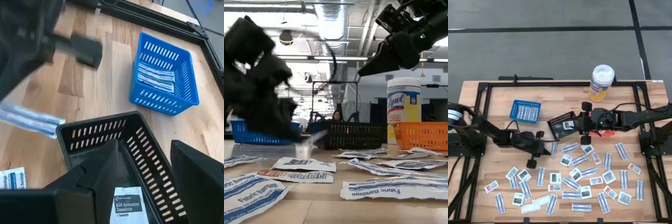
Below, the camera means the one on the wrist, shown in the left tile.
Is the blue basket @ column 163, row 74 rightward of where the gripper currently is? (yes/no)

Yes

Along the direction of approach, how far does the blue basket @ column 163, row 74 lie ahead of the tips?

Estimated 33.0 centimeters.

